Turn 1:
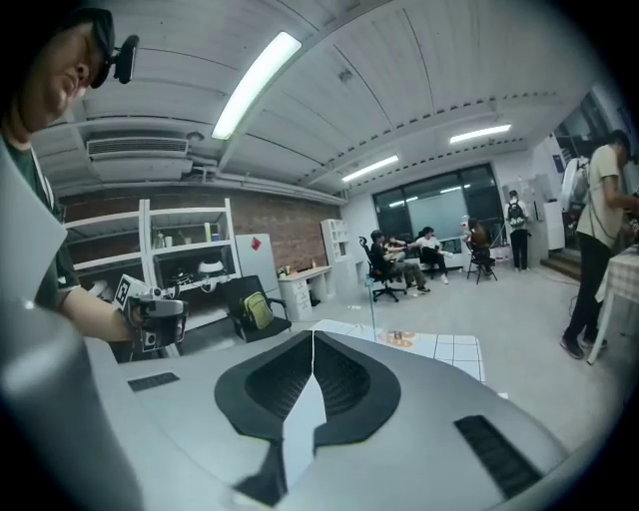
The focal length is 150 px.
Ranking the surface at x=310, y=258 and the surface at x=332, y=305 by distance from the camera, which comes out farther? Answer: Of the surface at x=310, y=258 and the surface at x=332, y=305, the more remote from the camera is the surface at x=310, y=258.
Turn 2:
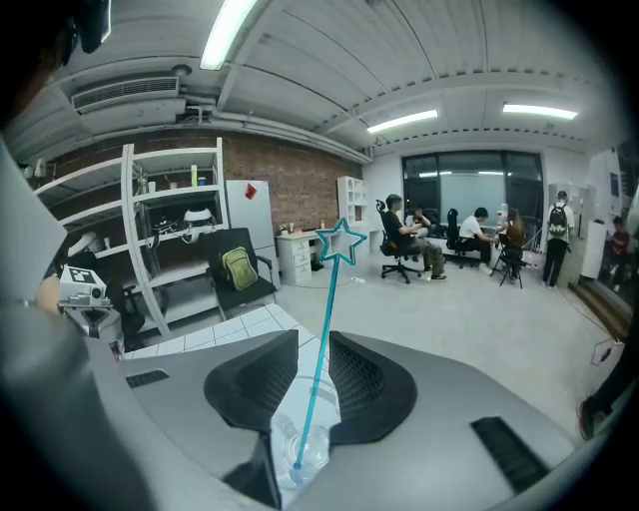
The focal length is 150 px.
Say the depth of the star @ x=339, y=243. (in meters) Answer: Along the camera's viewing axis, the star @ x=339, y=243 is 2.88 m out.
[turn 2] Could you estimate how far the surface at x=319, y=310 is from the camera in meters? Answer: The camera sees the surface at x=319, y=310 at a depth of 1.61 m.
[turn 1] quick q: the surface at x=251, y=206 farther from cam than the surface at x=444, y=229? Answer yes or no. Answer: No
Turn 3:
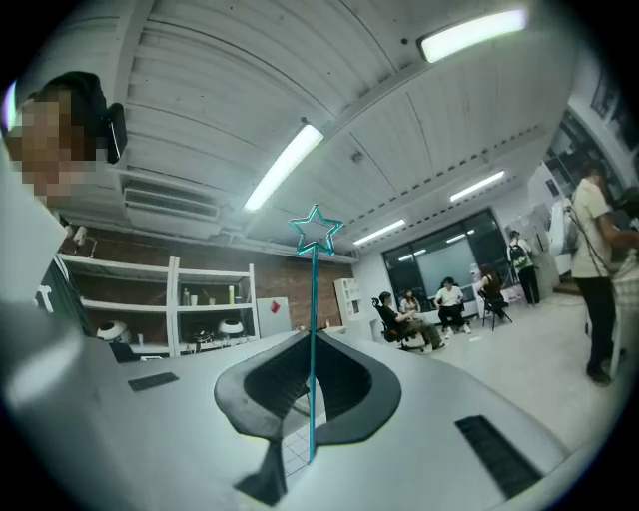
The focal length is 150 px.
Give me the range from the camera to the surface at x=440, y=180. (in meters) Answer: The surface at x=440, y=180 has a depth from the camera of 1.97 m.
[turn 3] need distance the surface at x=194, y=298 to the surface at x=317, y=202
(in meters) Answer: The distance from the surface at x=194, y=298 to the surface at x=317, y=202 is 2.13 m.
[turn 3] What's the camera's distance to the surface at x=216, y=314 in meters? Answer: The camera is separated from the surface at x=216, y=314 by 1.82 m.
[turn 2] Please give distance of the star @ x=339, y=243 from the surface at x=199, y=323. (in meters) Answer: A straight line from the star @ x=339, y=243 to the surface at x=199, y=323 would be 2.55 m long.
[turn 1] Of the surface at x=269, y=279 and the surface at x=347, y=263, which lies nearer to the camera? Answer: Between the surface at x=269, y=279 and the surface at x=347, y=263, the one more in the foreground is the surface at x=269, y=279.
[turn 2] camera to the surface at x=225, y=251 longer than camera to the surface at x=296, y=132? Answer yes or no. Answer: No
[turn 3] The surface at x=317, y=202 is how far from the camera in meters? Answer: The surface at x=317, y=202 has a depth from the camera of 2.33 m.
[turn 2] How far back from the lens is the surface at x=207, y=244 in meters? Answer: From where the picture was taken, the surface at x=207, y=244 is about 1.22 m away.
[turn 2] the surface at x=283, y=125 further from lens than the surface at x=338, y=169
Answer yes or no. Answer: No
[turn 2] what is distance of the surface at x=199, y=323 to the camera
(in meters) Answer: The distance between the lens and the surface at x=199, y=323 is 1.35 m.
